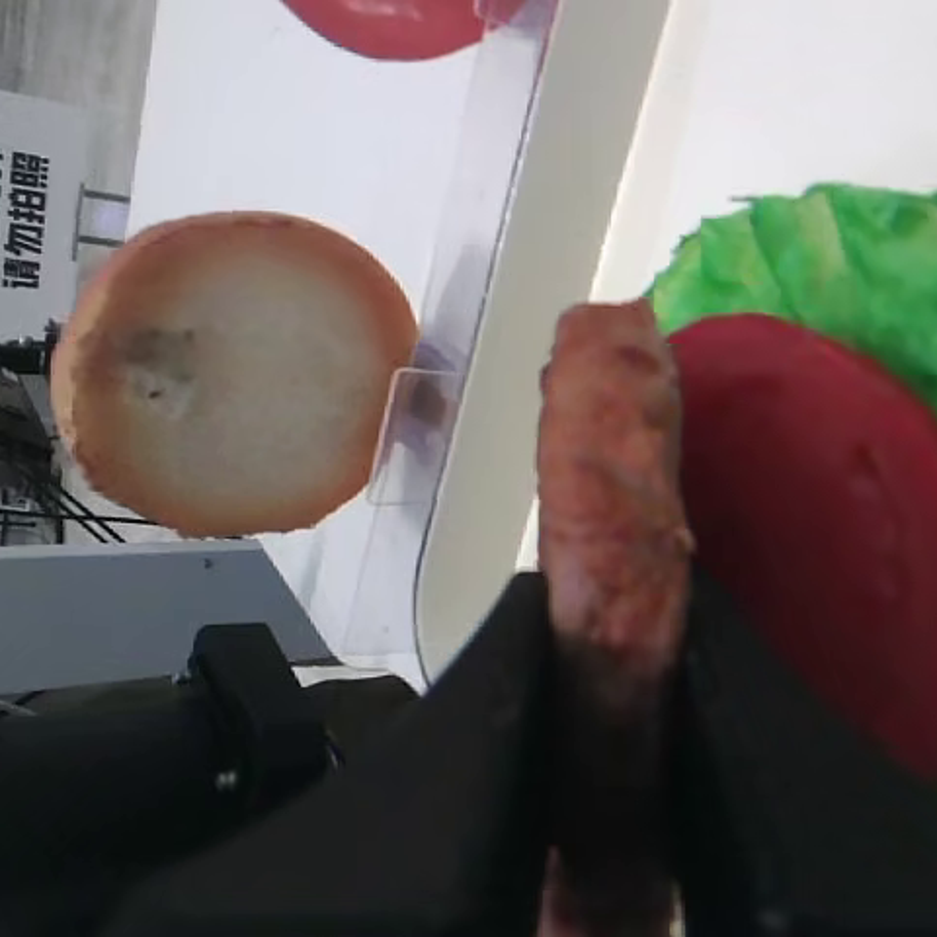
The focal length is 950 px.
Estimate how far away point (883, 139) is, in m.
0.175
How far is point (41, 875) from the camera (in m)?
0.335
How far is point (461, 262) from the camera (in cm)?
28.8
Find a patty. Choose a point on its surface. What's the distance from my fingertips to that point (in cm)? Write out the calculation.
Where the fingertips would meet: at (609, 633), depth ≈ 12.2 cm
Patty: at (613, 469), depth ≈ 10.1 cm
Ahead = object depth - fingertip depth = 10.1 - 12.2 = -2.1 cm
Right of the fingertips ≈ 0.1 cm
Down from the fingertips ≈ -2.2 cm
Distance = √(ahead² + right² + down²) = √((-2.1)² + 0.1² + (-2.2)²) = 3.0 cm
